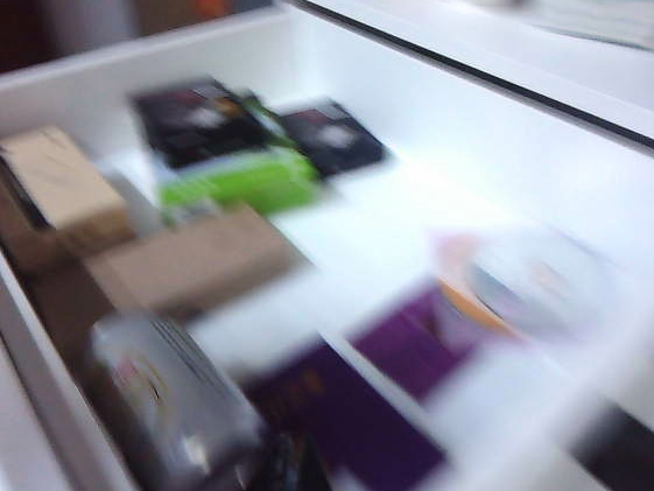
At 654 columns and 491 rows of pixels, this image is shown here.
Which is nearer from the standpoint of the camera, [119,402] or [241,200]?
[119,402]

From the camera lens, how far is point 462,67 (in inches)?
19.51

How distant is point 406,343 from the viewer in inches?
15.94

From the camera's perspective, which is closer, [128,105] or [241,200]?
[241,200]

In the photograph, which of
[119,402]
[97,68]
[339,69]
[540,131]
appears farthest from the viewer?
[339,69]

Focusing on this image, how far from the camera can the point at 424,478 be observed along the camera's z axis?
304mm

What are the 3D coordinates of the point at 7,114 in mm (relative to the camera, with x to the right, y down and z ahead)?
(-304, -124, 514)

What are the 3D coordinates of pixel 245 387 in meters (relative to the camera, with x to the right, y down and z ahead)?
(-0.054, 0.094, 0.355)

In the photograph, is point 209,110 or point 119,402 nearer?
point 119,402

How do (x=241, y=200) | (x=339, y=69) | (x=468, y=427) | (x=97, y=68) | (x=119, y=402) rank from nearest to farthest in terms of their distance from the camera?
(x=119, y=402) → (x=468, y=427) → (x=241, y=200) → (x=97, y=68) → (x=339, y=69)

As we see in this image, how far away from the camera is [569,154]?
0.431 m

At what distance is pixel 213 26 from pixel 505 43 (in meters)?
0.338

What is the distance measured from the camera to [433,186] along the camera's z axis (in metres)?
0.561

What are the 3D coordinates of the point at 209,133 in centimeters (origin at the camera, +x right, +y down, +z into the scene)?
(-11.3, -10.7, 51.0)

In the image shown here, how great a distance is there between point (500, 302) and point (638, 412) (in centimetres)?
19.3

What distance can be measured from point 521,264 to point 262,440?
0.935 feet

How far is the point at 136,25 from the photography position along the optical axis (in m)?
1.885

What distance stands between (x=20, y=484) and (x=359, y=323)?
26.1 cm

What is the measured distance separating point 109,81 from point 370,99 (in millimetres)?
279

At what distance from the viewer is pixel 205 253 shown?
0.439 m

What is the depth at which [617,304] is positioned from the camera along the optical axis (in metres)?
0.426

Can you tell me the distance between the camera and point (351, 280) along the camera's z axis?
1.501ft

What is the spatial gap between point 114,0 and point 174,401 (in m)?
2.196
